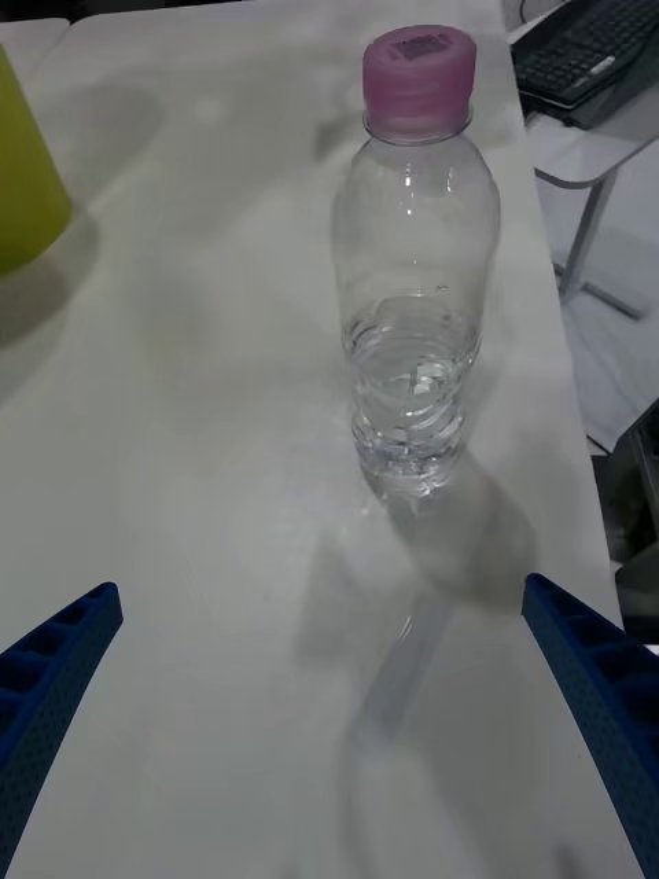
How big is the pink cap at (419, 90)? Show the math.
Real size ≈ 3.1 cm
Endpoints: (419, 26), (419, 139)
Apparent size = 139 − 26 = 113 px
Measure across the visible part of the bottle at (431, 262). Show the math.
Real size ≈ 5.7 cm
Endpoints: (335, 262), (490, 262)
Apparent size = 490 − 335 = 155 px
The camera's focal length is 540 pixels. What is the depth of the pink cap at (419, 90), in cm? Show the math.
Distance = focal length × real size ÷ apparent size = 540 × 3.1 ÷ 113 = 14.8 cm
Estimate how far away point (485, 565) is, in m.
0.290
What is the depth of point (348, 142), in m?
0.532
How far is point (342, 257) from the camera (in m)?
0.200
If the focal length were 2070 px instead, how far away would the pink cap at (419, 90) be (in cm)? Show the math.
Distance = focal length × real size ÷ apparent size = 2070 × 3.1 ÷ 113 = 56.8 cm
